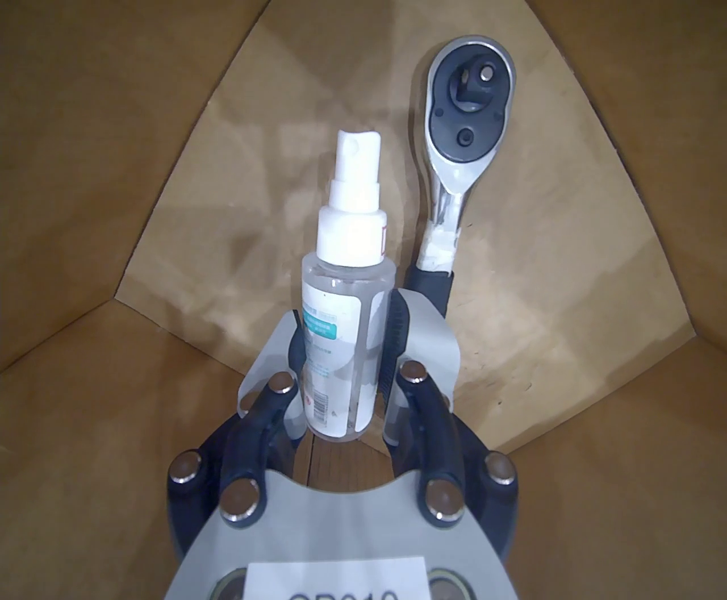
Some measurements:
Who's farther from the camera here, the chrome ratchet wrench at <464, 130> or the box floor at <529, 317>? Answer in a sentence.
Between the chrome ratchet wrench at <464, 130> and the box floor at <529, 317>, the more distant from the lens is the box floor.
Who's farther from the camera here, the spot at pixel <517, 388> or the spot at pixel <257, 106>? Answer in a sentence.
Between the spot at pixel <517, 388> and the spot at pixel <257, 106>, the more distant from the lens is the spot at pixel <517, 388>.
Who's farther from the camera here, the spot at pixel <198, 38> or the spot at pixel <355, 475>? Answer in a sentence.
Between the spot at pixel <198, 38> and the spot at pixel <355, 475>, the more distant from the lens is the spot at pixel <355, 475>.
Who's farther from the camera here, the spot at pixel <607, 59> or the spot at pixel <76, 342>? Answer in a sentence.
Between the spot at pixel <607, 59> and the spot at pixel <76, 342>, the more distant from the lens is the spot at pixel <76, 342>.
